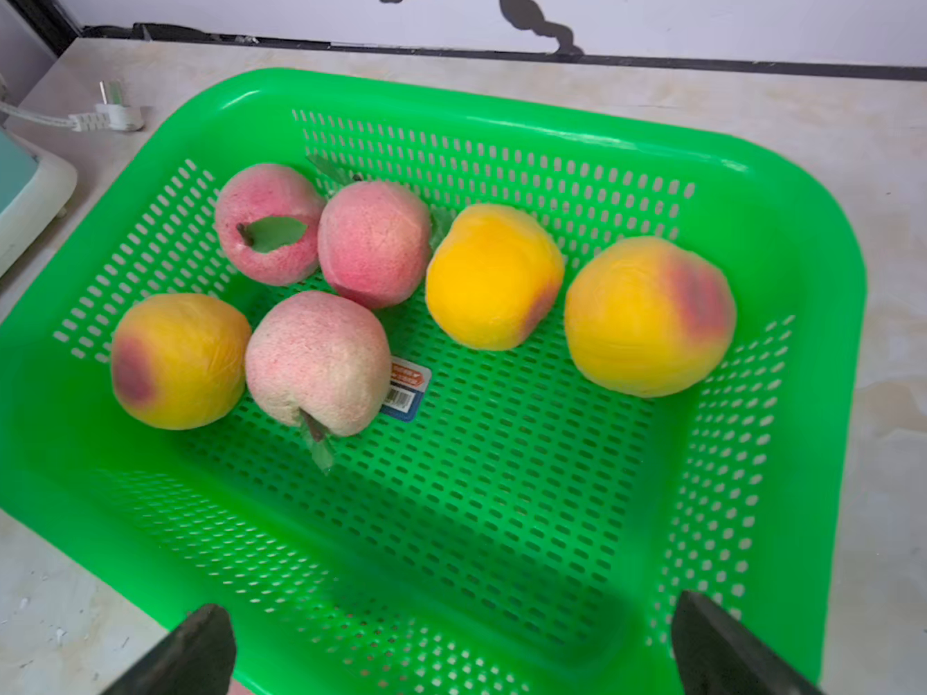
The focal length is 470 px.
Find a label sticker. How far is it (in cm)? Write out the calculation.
Location: (408, 383)
Opposite edges: (395, 417), (413, 363)
Apparent size = sqrt((413 - 395)^2 + (417 - 363)^2) = 57 px
Physical size: about 3.4 cm
Distance from the camera = focal length * physical size / apparent size = 470 * 3.4 / 57 = 28.0 cm
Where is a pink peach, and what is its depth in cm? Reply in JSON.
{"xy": [266, 192], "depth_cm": 28.8}
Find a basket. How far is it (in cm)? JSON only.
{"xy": [450, 588], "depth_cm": 24.8}
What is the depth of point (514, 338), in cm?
25.9
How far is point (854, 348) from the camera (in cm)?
17.1
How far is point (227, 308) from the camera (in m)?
0.276
